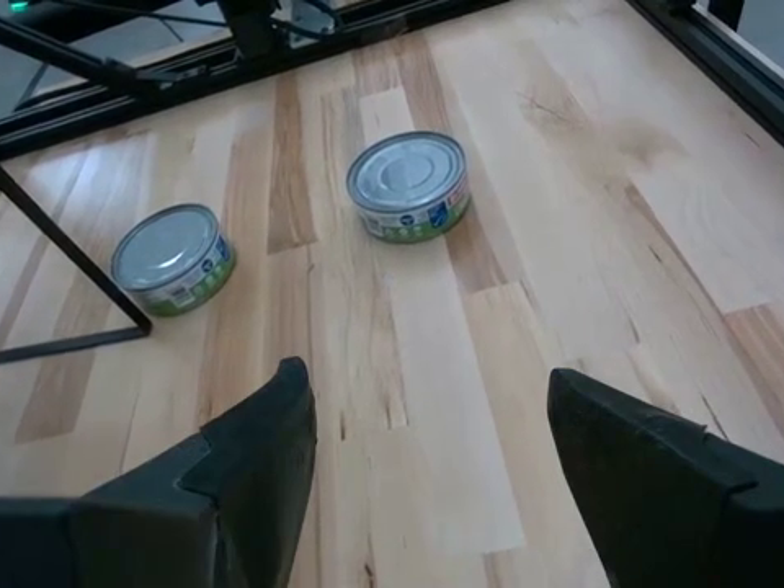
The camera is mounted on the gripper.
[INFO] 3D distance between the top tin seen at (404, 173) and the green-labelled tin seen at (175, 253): 17 cm
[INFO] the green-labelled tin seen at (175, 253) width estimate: 8 cm
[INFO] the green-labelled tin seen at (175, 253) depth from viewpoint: 38 cm
